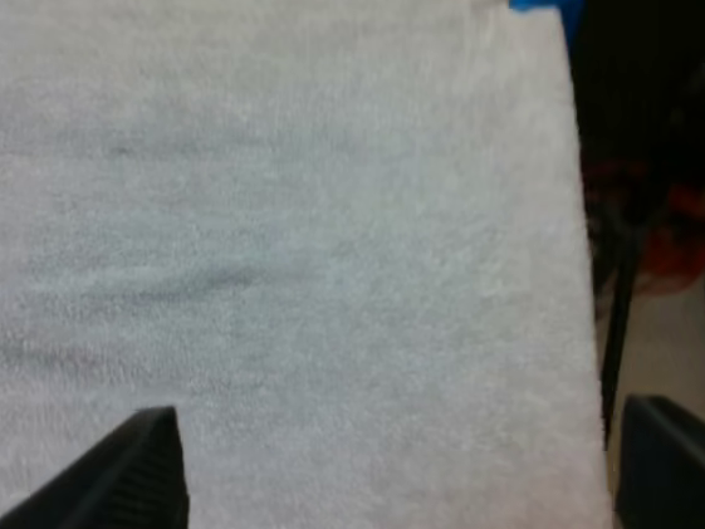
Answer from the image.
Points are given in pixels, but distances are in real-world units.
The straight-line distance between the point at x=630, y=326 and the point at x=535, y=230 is 80.9 cm.
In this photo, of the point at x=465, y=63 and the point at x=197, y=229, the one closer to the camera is the point at x=197, y=229.
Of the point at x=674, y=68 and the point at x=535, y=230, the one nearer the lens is the point at x=535, y=230.
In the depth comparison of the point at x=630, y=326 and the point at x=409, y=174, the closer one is the point at x=409, y=174.
